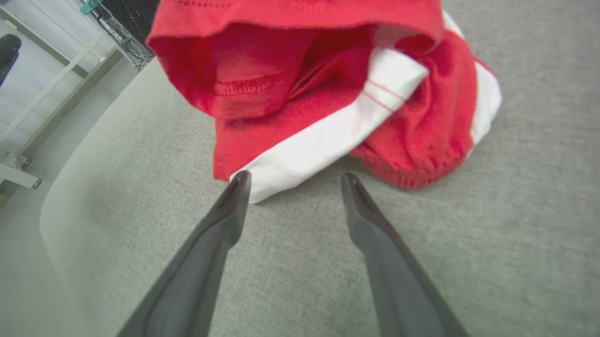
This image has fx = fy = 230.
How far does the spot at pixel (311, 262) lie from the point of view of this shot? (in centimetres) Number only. 11.5
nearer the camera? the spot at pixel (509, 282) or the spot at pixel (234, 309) spot at pixel (509, 282)
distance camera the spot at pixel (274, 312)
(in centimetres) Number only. 11.2
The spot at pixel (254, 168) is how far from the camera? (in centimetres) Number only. 11.8
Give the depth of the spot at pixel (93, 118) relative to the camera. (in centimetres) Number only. 178.4
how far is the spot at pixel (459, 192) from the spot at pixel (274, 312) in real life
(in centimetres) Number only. 10.4
